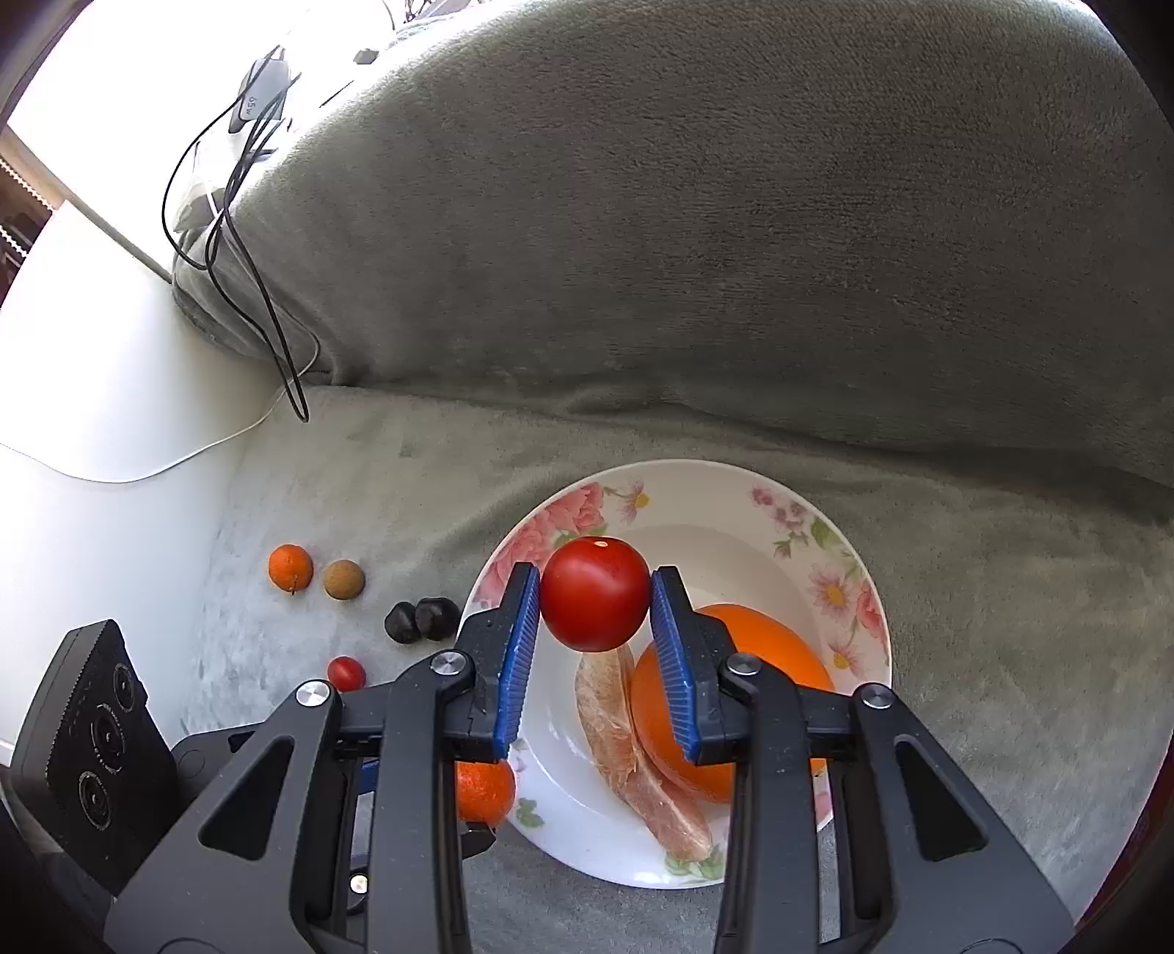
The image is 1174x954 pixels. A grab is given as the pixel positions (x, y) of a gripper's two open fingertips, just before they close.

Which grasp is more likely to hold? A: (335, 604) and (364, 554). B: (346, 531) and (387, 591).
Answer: A

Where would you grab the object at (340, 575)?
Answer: [[332, 551], [371, 616]]

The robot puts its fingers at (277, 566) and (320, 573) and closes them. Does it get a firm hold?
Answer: Yes

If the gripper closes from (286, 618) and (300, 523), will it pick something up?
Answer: Yes

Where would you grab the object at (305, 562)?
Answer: [[282, 594], [311, 540]]

